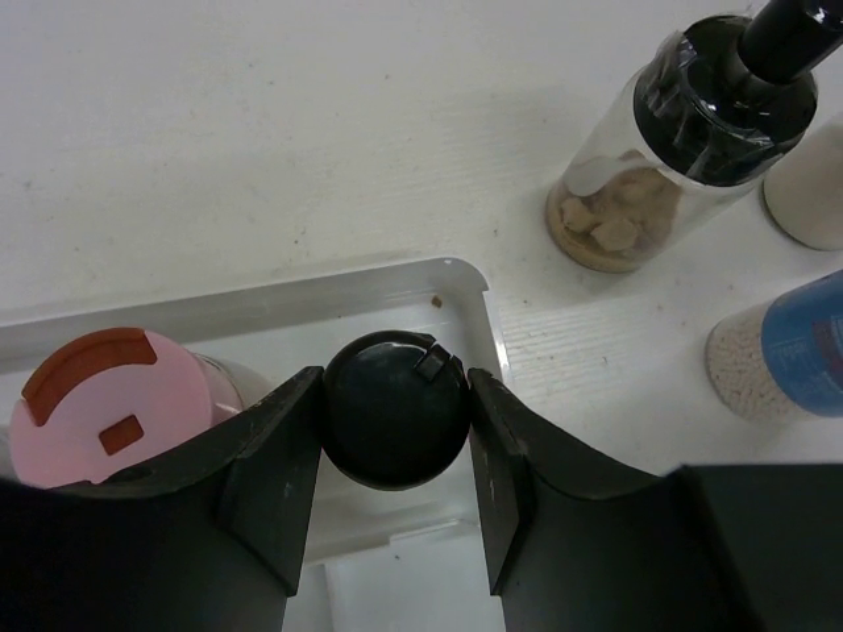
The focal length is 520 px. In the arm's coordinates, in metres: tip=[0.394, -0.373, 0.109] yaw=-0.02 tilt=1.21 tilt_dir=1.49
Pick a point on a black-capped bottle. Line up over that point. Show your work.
Black-capped bottle: at (395, 415)
Where the gripper would land: (395, 380)
Error right in the picture ≈ -0.001 m
Error up in the picture ≈ -0.013 m
Picture right, in the arm's axes = (cos(yaw), sin(yaw)) = (cos(-0.02), sin(-0.02)) = (1.000, -0.020)
Picture up, in the arm's axes = (-sin(yaw), cos(yaw)) = (0.020, 1.000)
Move = error right · picture right + error up · picture up = -0.001 · (1.000, -0.020) + (-0.013) · (0.020, 1.000) = (-0.001, -0.013) m
New position = tip + move = (0.394, -0.373) + (-0.001, -0.013) = (0.393, -0.386) m
Distance to move = √((-0.001)² + (-0.013)²) = 0.013 m
Lined up to begin with (within 0.02 m)? 0.013 < 0.02, so yes
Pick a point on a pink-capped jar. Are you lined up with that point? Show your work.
Pink-capped jar: at (112, 408)
Where the gripper would land: (395, 380)
Error right in the picture ≈ -0.070 m
Error up in the picture ≈ -0.012 m
Picture right, in the arm's axes = (cos(yaw), sin(yaw)) = (cos(-0.02), sin(-0.02)) = (1.000, -0.020)
Picture up, in the arm's axes = (-sin(yaw), cos(yaw)) = (0.020, 1.000)
Move = error right · picture right + error up · picture up = -0.070 · (1.000, -0.020) + (-0.012) · (0.020, 1.000) = (-0.070, -0.011) m
New position = tip + move = (0.394, -0.373) + (-0.070, -0.011) = (0.324, -0.384) m
Distance to move = √((-0.070)² + (-0.011)²) = 0.071 m
Lined up (within 0.02 m)? 0.071 ≥ 0.02, so no
